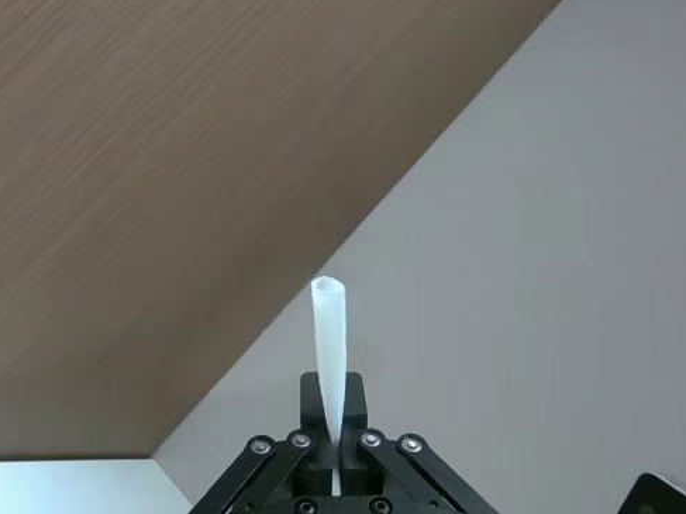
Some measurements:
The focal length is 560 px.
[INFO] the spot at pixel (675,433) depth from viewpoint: 65.3 centimetres
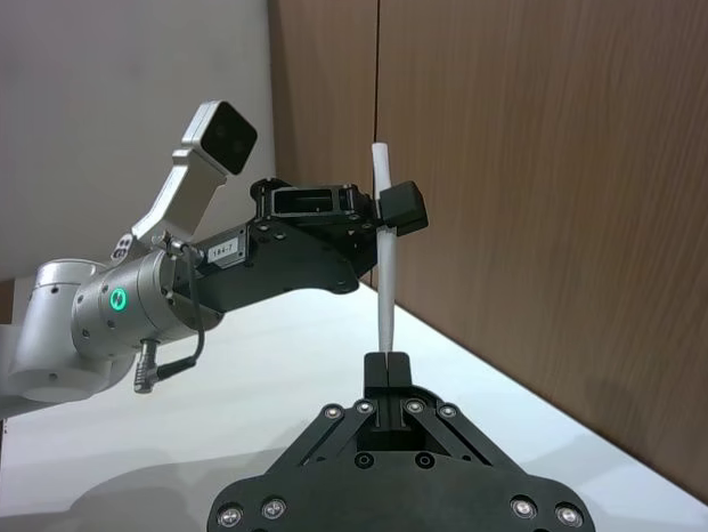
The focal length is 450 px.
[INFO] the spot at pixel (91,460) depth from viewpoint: 42.5 centimetres
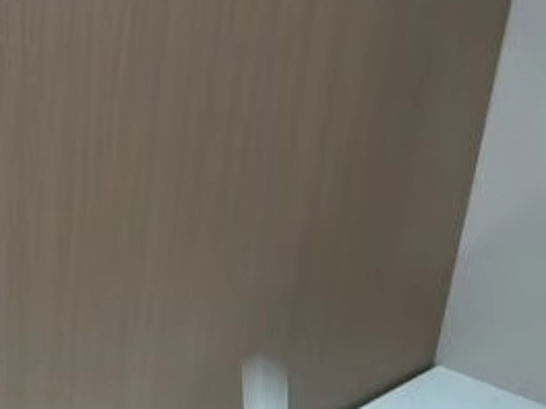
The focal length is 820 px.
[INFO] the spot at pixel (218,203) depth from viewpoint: 50.3 centimetres
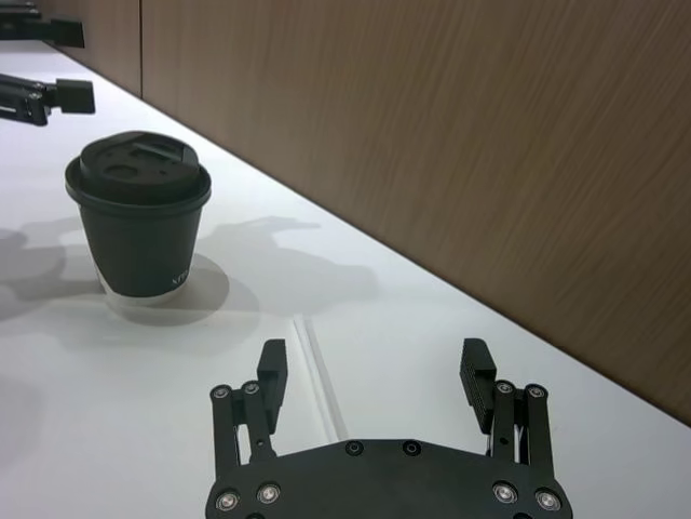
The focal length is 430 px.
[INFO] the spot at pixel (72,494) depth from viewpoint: 21.1 centimetres
